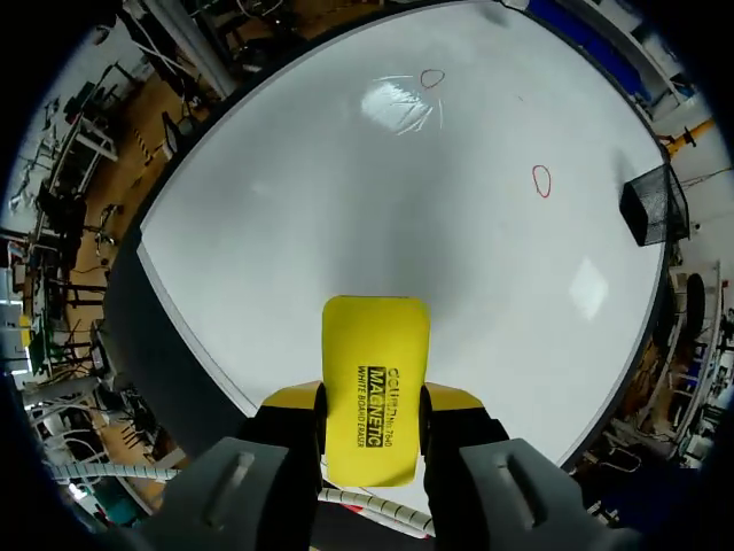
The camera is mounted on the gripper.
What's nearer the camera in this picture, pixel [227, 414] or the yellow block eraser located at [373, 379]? Of pixel [227, 414] and the yellow block eraser located at [373, 379], the shallower in depth is the yellow block eraser located at [373, 379].
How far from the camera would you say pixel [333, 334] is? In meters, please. Pixel [333, 334] sits 0.101 m from the camera.
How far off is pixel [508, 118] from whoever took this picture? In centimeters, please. The estimated depth of pixel [508, 118] from the camera is 18.5 cm.
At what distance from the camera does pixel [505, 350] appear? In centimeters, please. In this image, the depth of pixel [505, 350] is roughly 17.4 cm.
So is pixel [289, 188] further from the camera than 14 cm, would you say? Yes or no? yes
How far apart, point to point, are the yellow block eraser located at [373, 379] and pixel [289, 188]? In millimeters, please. The actual distance between the yellow block eraser located at [373, 379] and pixel [289, 188] is close to 167 mm.
